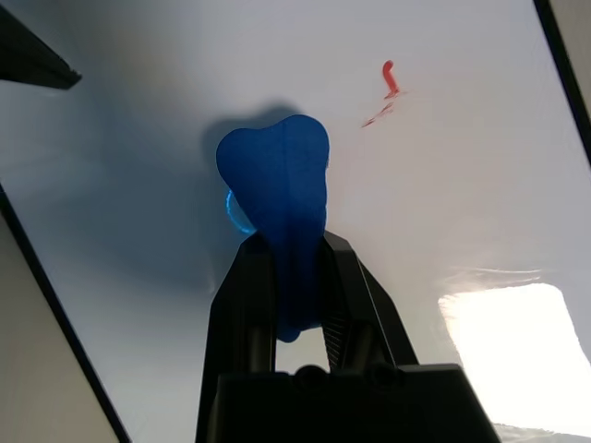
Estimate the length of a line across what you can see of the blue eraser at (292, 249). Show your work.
Real span ~ 7.2 cm
Endpoints: (267, 128), (309, 327)
Span in the image = sqrt((309 - 267)**2 + (327 - 128)**2) = 203 px
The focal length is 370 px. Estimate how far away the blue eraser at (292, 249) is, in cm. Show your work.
Distance = focal length * real span / span in the image = 370 * 7.2 / 203 = 13.1 cm
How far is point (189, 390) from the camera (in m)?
0.178
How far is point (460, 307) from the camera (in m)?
0.165
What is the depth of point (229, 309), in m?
0.089
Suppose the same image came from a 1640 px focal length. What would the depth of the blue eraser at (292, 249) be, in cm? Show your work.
Distance = focal length * real span / span in the image = 1640 * 7.2 / 203 = 58.2 cm
